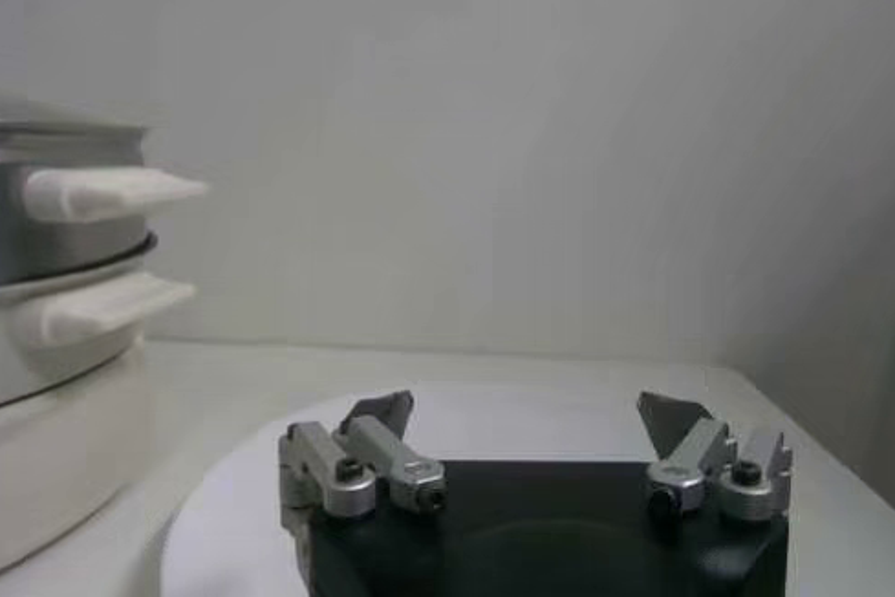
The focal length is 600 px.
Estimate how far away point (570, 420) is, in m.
0.477
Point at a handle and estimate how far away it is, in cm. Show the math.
Position in the image: (72, 195)
Edge pixels: (22, 197), (205, 191)
Size in pixels = sqrt((205 - 22)^2 + (197 - 191)^2) = 183 px
Actual size ≈ 9.1 cm
Distance = focal length * actual size / size in pixels = 600 * 9.1 / 183 = 29.8 cm
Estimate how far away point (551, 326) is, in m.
0.647
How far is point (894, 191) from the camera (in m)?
0.630
